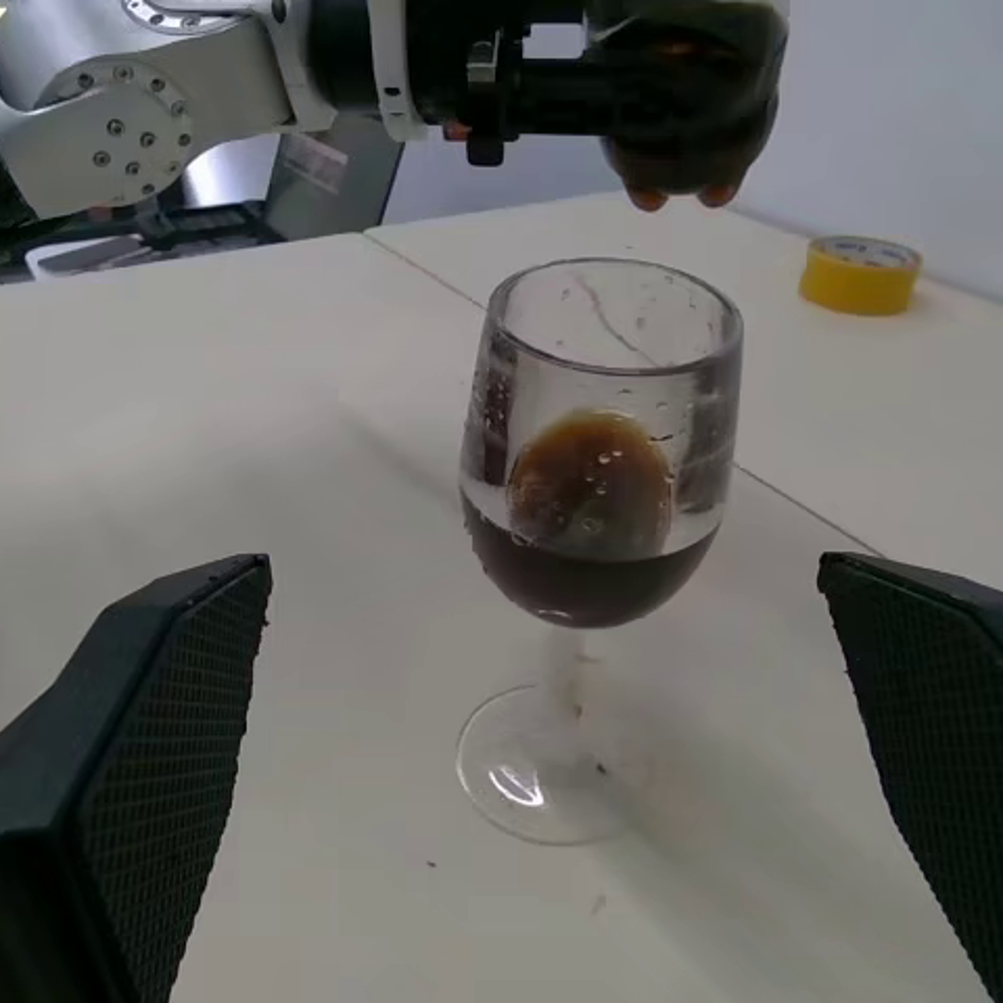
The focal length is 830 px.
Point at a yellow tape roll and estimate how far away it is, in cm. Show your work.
Pixel: (859, 274)
Opposite edges: (803, 267), (915, 283)
Span in pixels = √((915 − 803)² + (283 − 267)²) = 113 px
True span ≈ 8.2 cm
Depth = focal length × true span / span in pixels = 830 × 8.2 / 113 = 60.2 cm
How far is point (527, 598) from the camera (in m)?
0.205
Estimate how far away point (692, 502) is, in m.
0.188
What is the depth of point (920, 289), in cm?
68.5
